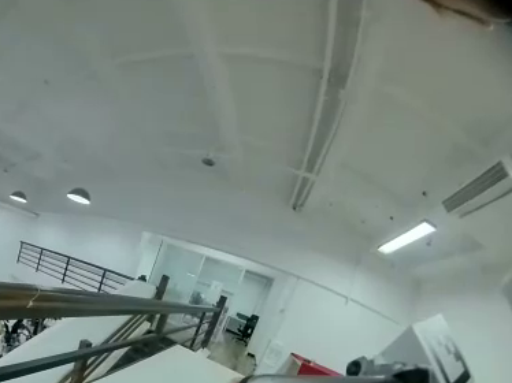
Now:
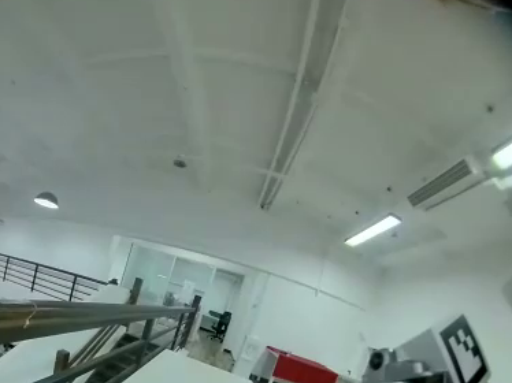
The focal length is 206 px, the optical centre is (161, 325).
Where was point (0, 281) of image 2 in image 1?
[33, 271]
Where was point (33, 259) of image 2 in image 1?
[65, 252]
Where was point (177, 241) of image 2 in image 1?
[205, 240]
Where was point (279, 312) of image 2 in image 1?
[307, 319]
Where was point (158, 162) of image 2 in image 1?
[187, 160]
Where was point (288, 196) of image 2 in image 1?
[320, 198]
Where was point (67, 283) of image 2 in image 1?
[96, 277]
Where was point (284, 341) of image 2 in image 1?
[308, 349]
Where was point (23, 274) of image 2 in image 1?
[56, 266]
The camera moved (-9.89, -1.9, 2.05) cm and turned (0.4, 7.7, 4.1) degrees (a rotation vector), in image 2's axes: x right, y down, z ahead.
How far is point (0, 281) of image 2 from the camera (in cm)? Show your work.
Match in image 1: (33, 271)
Lens distortion: too large to triangulate
Depth by eye ≈ 599.5 cm
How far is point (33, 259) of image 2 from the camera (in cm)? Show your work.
Match in image 1: (65, 252)
Lens distortion: too large to triangulate
Depth by eye ≈ 574.0 cm
